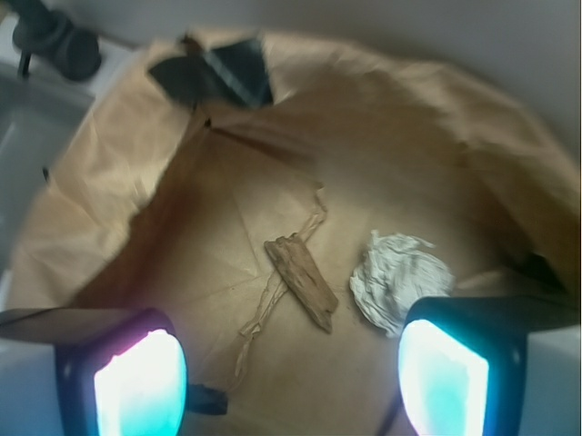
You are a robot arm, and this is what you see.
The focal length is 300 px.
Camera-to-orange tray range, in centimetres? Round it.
No orange tray in view, so I can't say.

